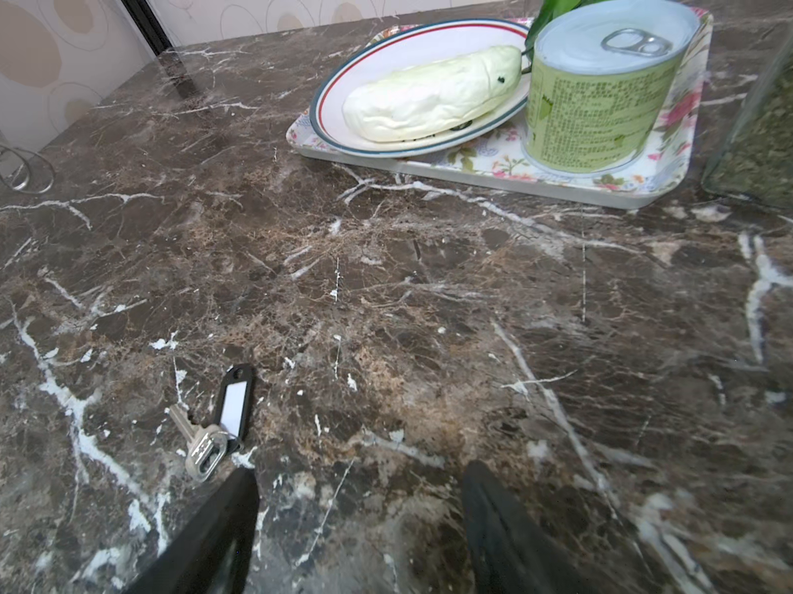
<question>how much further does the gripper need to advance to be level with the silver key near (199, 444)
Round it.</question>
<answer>Around 6 centimeters to go.</answer>
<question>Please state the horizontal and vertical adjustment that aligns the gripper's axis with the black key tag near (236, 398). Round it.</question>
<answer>It's 7 centimeters to the left and 5 centimeters down.</answer>
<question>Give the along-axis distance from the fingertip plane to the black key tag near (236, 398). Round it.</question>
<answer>Approximately 8 centimeters.</answer>
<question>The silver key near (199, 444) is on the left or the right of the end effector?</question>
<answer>Left, judging by the image.</answer>
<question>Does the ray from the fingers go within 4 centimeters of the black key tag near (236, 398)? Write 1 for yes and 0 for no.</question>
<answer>0</answer>
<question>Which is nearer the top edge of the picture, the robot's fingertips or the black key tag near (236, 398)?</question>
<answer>The black key tag near (236, 398) is closer to the top edge than the robot's fingertips.</answer>
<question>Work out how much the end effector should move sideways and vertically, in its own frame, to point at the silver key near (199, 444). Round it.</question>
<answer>The alignment correction needed for the silver key near (199, 444) in the gripper's own frame is 9 centimeters to the left and 6 centimeters down.</answer>
